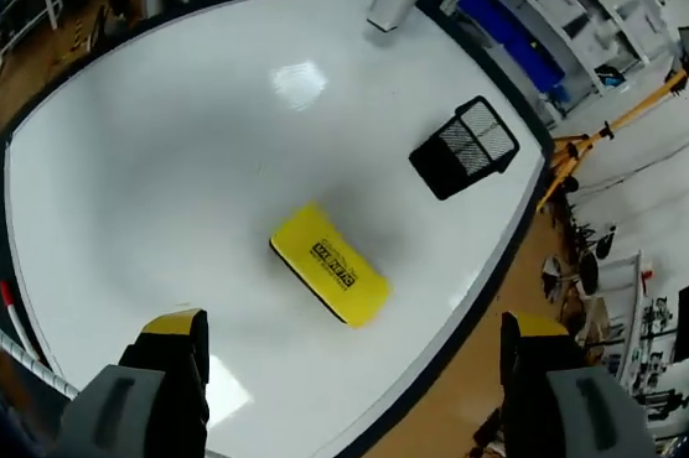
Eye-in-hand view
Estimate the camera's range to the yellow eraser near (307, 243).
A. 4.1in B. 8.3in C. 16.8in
B. 8.3in
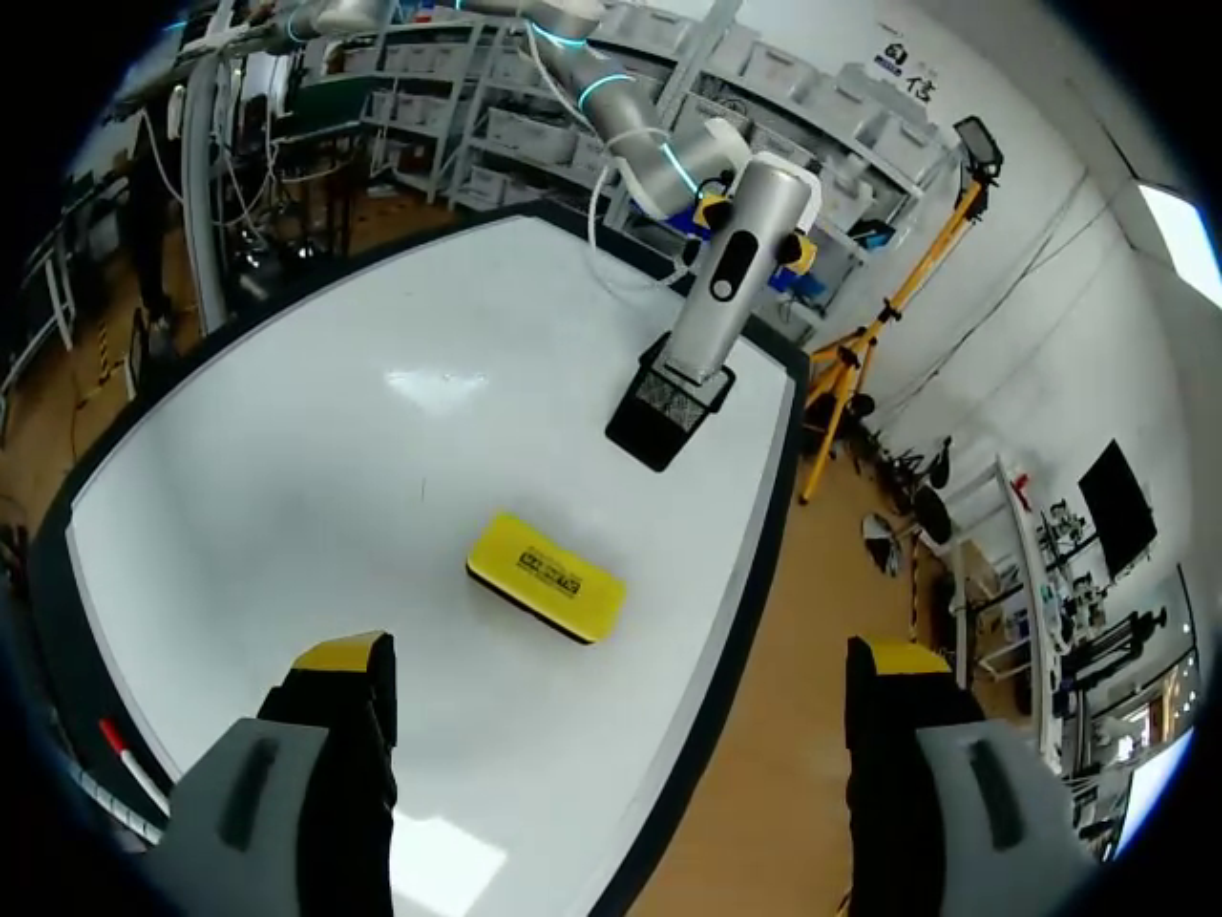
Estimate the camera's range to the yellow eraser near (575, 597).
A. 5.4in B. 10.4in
B. 10.4in
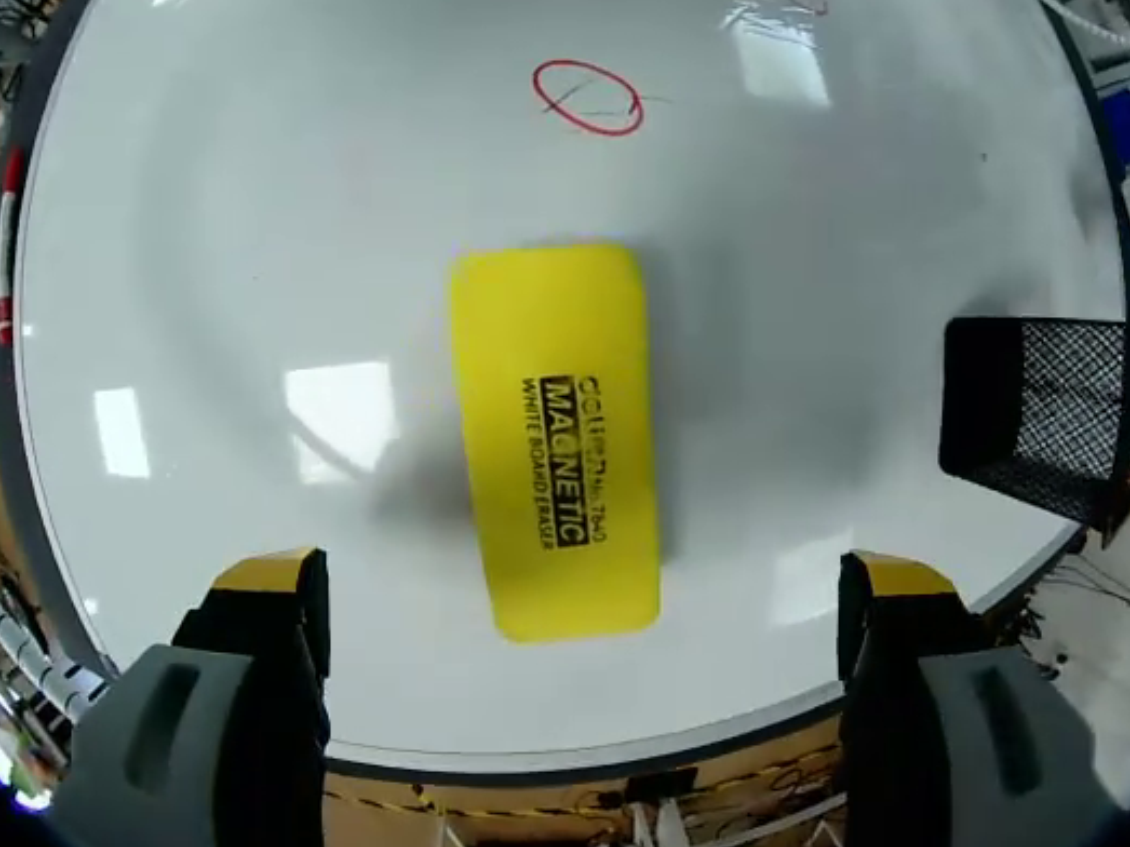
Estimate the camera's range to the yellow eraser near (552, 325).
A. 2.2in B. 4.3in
B. 4.3in
